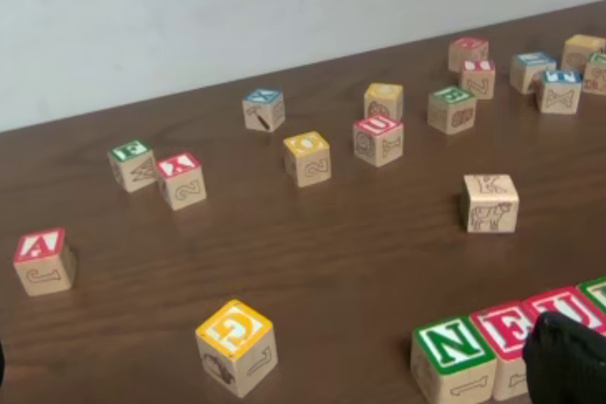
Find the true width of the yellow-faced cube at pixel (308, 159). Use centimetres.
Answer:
3.6 centimetres
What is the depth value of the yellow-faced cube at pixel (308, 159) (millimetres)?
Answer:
422 millimetres
